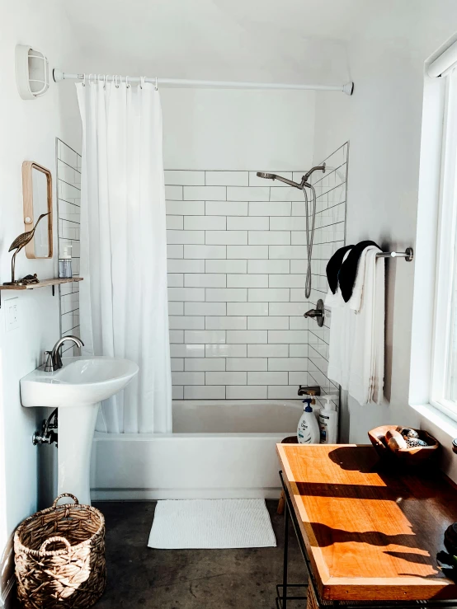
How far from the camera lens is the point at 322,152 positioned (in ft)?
10.5

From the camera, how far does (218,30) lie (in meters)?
2.76

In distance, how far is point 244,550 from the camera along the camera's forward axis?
7.77ft

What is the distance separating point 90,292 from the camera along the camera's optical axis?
273 centimetres

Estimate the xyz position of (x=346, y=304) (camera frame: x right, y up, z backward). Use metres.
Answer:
(0.52, 0.00, -2.16)

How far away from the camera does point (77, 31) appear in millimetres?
2818

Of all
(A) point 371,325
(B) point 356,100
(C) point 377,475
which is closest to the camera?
(C) point 377,475

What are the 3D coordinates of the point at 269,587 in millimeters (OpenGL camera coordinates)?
(175, -1213, -2109)

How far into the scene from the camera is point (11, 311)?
2.05m

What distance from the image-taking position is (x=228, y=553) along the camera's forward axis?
2350mm

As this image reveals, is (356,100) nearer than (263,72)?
Yes

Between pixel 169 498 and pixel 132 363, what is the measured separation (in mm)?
863

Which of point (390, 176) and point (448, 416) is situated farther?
point (390, 176)

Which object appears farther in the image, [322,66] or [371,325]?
[322,66]

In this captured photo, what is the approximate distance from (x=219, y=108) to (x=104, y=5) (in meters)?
1.07

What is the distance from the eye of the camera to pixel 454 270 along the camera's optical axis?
1.74 m

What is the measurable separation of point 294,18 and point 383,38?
62cm

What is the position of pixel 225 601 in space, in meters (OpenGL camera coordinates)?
(-0.01, -1.22, -2.03)

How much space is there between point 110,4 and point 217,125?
1.08m

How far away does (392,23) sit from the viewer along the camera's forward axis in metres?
2.08

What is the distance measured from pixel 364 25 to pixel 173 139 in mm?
1468

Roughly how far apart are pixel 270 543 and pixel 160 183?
75.8 inches

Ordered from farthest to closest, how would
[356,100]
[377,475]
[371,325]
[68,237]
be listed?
[68,237] → [356,100] → [371,325] → [377,475]
